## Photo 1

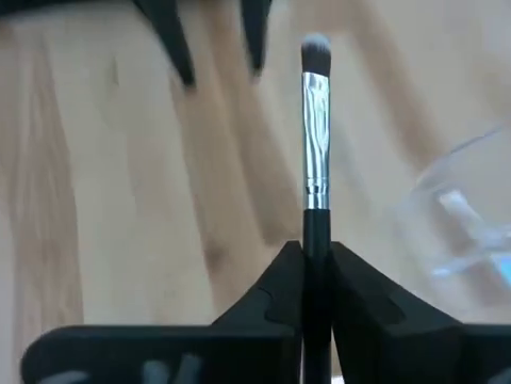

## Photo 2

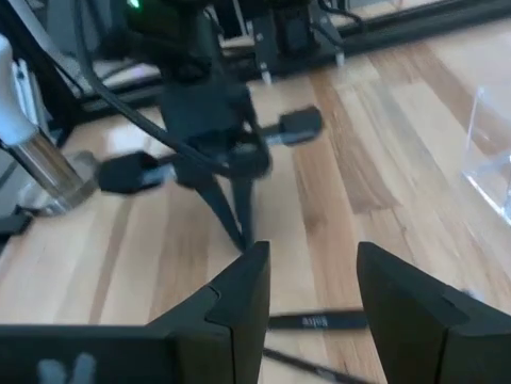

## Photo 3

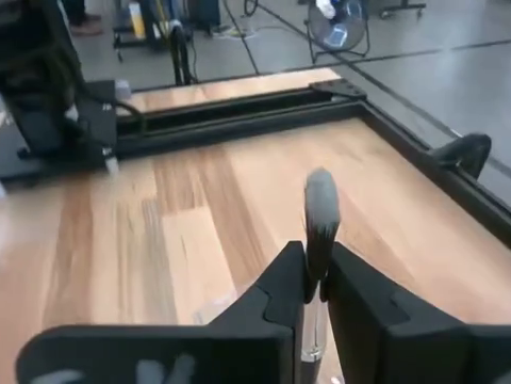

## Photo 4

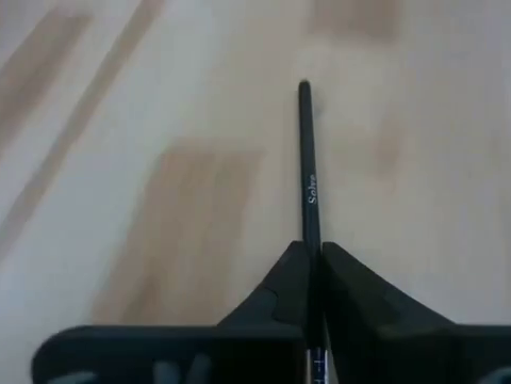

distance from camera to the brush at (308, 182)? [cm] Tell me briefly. Close to 10.8 cm.
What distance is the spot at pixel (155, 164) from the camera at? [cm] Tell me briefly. Approximately 11.5 cm.
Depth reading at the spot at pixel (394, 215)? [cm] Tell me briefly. Somewhere near 10.3 cm.
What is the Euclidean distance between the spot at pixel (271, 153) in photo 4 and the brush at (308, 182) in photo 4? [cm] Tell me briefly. approx 1.7 cm
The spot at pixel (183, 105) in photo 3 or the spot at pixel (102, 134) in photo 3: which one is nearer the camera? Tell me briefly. The spot at pixel (102, 134) in photo 3 is the nearer one.
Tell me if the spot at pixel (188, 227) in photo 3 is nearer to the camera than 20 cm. No.
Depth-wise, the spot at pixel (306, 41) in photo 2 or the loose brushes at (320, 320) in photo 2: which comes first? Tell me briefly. Should be the loose brushes at (320, 320) in photo 2.
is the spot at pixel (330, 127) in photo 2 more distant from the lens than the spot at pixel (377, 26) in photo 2 No.
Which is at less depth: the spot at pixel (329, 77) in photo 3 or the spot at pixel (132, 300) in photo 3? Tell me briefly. Going with the spot at pixel (132, 300) in photo 3.
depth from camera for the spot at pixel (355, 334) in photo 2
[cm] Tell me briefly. Close to 22.2 cm.
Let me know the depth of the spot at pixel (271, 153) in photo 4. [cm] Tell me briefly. It's about 11.5 cm away.
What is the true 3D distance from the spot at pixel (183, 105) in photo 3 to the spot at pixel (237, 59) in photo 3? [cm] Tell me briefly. My estimate is 268.7 cm.
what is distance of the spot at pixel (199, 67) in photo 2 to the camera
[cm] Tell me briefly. Close to 26.1 cm.
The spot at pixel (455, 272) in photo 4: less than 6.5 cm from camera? No.
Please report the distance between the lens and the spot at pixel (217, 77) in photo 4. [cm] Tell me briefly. Depth: 13.1 cm.
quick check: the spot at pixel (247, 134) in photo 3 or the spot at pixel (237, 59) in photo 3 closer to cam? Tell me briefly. The spot at pixel (247, 134) in photo 3 is closer.
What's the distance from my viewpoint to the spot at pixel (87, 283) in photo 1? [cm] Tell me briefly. The camera is 25.2 cm from the spot at pixel (87, 283) in photo 1.
